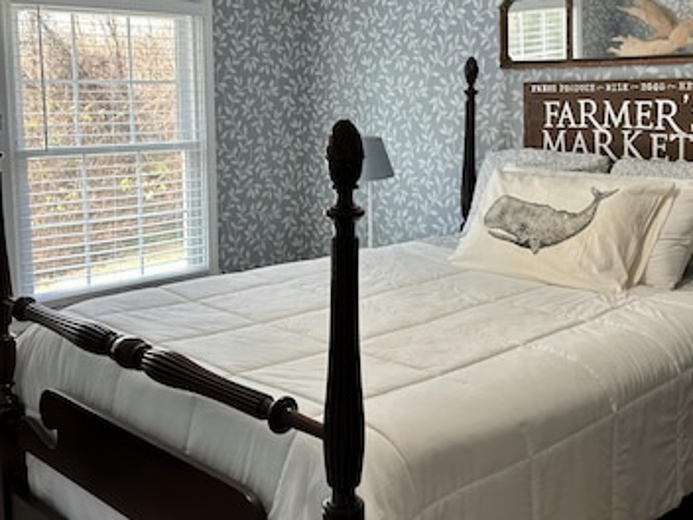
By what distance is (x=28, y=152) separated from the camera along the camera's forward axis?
12.9 feet

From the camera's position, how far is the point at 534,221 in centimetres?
296

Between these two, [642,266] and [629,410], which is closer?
[629,410]

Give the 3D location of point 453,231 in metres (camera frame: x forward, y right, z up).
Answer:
(4.19, 0.54, 0.14)

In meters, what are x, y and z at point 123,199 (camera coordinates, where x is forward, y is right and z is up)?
(4.32, -1.13, 0.31)

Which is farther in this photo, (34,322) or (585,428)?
(34,322)

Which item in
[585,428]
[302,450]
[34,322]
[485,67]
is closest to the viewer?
[302,450]

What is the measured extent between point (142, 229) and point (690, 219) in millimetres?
2742

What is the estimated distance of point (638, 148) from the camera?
3.31m

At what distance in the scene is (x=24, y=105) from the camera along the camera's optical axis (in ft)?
12.9

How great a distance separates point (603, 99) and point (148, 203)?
2.34m

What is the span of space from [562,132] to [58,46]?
7.78 ft

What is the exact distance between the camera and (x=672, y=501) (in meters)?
2.26

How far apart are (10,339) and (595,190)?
1.93m

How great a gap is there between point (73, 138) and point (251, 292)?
5.80ft

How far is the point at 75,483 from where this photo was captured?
7.42 ft

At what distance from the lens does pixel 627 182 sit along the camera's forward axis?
2.89m

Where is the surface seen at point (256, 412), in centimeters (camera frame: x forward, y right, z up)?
(163, -17, -29)

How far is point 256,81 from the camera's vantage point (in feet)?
15.4

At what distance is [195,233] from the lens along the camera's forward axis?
4.63 m

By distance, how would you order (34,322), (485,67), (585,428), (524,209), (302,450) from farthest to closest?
(485,67)
(524,209)
(34,322)
(585,428)
(302,450)

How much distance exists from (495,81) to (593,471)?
7.53 feet

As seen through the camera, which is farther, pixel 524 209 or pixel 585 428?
pixel 524 209
